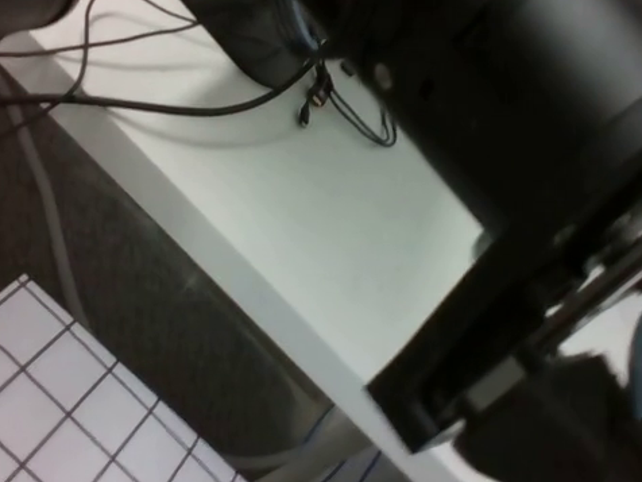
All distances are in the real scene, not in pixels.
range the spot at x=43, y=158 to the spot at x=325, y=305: 0.735 metres.
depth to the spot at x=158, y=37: 0.563 metres.
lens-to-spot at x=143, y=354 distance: 1.134 metres.
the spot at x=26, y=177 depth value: 1.091 metres.
